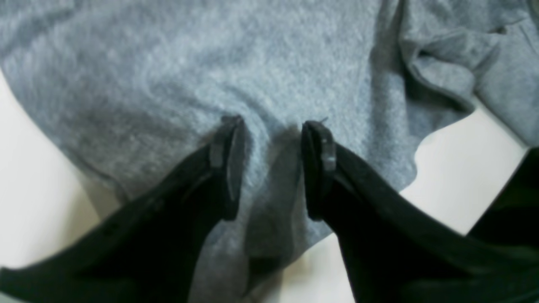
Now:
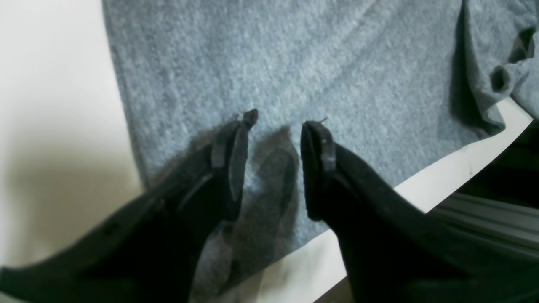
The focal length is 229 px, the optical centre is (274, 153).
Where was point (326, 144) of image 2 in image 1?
on the gripper
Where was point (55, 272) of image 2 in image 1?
on the gripper
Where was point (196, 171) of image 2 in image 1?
on the gripper
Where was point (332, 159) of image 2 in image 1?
on the gripper
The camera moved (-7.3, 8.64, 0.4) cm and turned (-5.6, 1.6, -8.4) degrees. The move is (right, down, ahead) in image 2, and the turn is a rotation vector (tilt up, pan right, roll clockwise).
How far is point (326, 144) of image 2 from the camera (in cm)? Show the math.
In image 1: it moves with the camera, so can't triangulate
Depth by eye ≈ 8.4 cm
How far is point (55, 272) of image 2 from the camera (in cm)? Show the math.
In image 1: it moves with the camera, so can't triangulate
Depth by eye ≈ 4.4 cm
